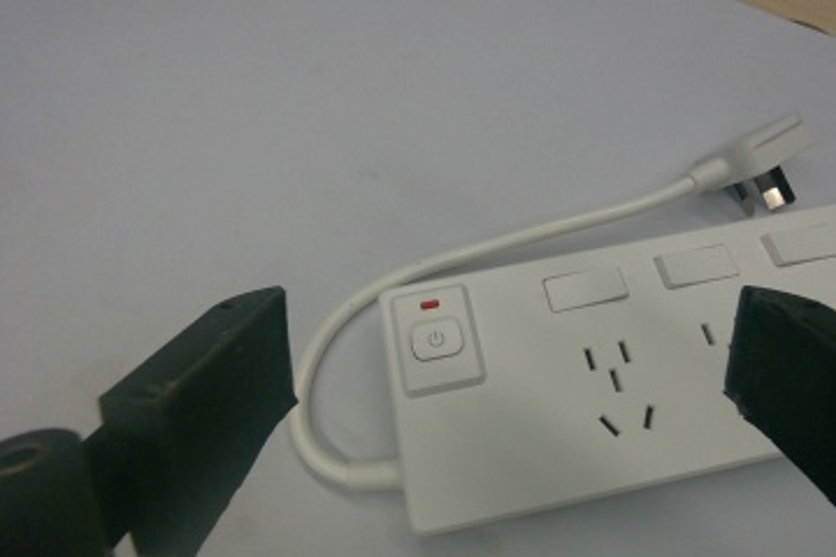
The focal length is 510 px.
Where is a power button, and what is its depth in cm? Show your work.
Location: (435, 335)
Endpoints: (411, 344), (461, 334)
Span in pixels = √((461 − 411)² + (344 − 334)²) = 51 px
Real span ≈ 1.8 cm
Distance from the camera = focal length × real span / span in pixels = 510 × 1.8 / 51 = 18.0 cm
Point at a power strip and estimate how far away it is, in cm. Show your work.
Location: (558, 353)
Endpoints: (651, 239), (695, 474)
Span in pixels = √((695 − 651)² + (474 − 239)²) = 239 px
Real span ≈ 8.6 cm
Distance from the camera = focal length × real span / span in pixels = 510 × 8.6 / 239 = 18.4 cm
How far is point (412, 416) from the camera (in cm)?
17.1
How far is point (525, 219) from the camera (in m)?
0.232
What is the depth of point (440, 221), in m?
0.233
